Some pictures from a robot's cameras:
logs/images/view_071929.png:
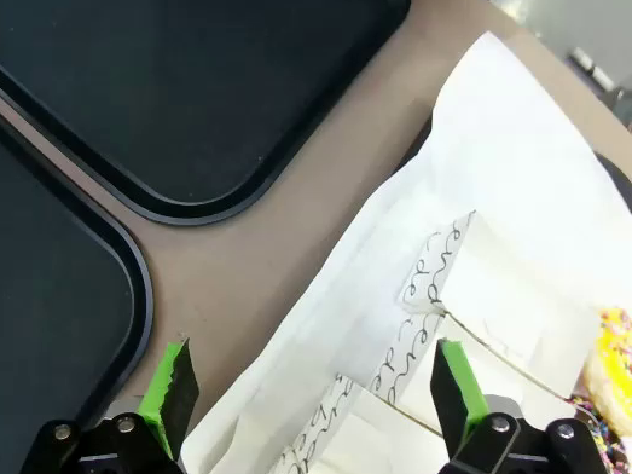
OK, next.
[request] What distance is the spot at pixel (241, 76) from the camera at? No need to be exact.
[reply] 10 inches
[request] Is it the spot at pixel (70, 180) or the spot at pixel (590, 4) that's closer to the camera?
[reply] the spot at pixel (70, 180)
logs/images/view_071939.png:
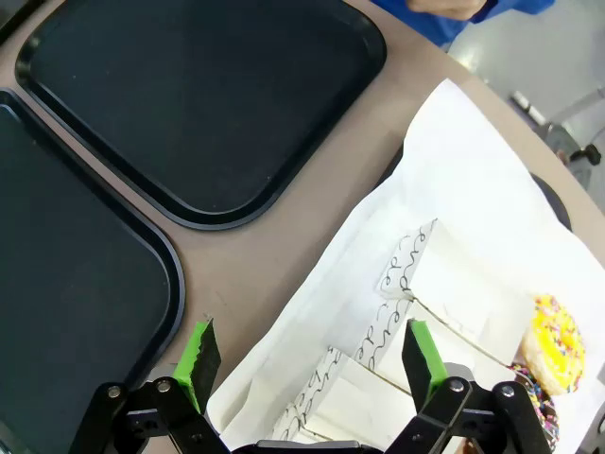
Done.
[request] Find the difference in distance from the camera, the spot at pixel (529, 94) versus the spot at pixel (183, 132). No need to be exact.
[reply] 35 inches
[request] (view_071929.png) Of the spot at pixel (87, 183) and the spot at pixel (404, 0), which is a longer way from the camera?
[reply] the spot at pixel (404, 0)
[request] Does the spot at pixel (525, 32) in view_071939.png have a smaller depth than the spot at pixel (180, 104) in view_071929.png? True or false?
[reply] false
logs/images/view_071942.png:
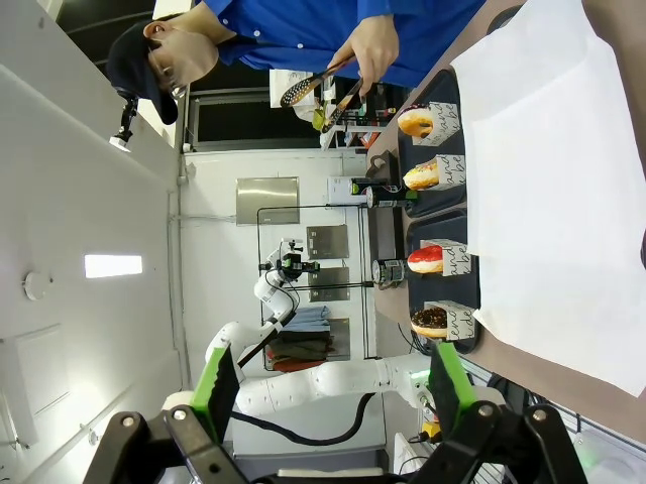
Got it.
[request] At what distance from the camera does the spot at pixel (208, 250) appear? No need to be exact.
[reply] 174 inches
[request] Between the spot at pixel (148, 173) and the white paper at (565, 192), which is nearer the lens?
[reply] the white paper at (565, 192)
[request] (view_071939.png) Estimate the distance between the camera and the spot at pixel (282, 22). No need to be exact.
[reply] 10 inches
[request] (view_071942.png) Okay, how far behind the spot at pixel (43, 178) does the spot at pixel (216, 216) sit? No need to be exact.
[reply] 101 inches
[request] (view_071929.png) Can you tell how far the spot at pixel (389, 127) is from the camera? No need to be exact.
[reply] 10 inches
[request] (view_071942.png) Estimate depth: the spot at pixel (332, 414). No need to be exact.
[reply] 162 inches
